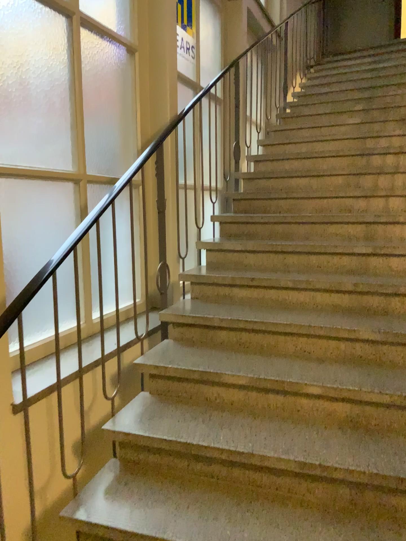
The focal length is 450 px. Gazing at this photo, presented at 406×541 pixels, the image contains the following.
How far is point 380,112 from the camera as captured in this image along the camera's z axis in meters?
4.34

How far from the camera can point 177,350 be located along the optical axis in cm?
232

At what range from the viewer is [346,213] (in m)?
3.08

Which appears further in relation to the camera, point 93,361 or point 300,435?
point 93,361

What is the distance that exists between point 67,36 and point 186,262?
153 centimetres

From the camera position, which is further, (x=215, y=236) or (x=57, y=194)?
(x=215, y=236)

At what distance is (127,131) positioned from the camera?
9.98ft

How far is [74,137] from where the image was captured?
2375mm

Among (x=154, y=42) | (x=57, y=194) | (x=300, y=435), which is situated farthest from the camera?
(x=154, y=42)

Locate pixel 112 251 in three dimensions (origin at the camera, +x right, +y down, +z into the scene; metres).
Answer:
(-0.41, -0.06, 2.04)

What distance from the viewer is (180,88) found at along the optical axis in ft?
12.0

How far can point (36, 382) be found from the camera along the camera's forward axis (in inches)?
71.9

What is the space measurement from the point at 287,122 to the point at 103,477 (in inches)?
152

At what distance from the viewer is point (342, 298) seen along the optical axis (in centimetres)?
239

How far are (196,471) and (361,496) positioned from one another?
613mm

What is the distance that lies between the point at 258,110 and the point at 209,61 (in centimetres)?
67

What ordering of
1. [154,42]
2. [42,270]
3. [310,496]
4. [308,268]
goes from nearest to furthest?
[42,270], [310,496], [308,268], [154,42]

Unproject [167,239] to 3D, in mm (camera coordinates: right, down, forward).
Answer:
(-217, -159, 2771)

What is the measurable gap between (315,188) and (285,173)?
1.28ft

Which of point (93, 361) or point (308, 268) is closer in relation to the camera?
point (93, 361)

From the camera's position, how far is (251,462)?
170 cm

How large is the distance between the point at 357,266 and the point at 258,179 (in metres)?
1.44

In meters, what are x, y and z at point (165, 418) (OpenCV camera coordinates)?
(-0.16, 0.65, 1.90)
